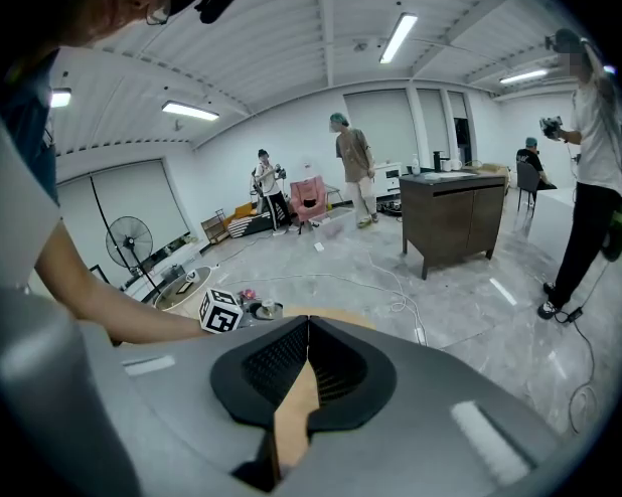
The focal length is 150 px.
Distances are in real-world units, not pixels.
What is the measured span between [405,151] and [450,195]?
3361mm

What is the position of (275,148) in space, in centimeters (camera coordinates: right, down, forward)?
(-85.3, -238.6, 318.7)

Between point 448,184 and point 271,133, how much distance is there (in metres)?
3.743

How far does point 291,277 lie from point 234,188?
135.32 inches

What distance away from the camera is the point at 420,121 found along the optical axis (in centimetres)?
247.9

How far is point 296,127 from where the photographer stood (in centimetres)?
291.7

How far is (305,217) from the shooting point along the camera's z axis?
257.8 centimetres

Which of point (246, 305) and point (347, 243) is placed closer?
point (246, 305)

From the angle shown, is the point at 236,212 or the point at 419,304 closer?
the point at 419,304

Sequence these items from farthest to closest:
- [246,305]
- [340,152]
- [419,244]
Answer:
1. [340,152]
2. [419,244]
3. [246,305]

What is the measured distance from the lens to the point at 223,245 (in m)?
3.481

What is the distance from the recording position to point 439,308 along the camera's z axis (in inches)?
32.55

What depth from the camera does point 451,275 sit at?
1001 mm

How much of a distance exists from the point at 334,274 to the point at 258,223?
2.679 metres

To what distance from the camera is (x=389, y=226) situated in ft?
6.697

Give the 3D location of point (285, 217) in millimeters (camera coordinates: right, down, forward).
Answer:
(-586, -702, 3403)

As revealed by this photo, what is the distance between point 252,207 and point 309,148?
2115mm

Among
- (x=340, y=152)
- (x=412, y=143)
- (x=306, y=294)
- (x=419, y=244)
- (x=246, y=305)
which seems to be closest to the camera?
(x=246, y=305)

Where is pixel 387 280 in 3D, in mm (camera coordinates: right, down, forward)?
(664, 275, 1218)

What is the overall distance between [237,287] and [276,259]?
65.4 centimetres

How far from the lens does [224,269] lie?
7.482 ft

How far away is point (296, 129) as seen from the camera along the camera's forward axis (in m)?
2.939
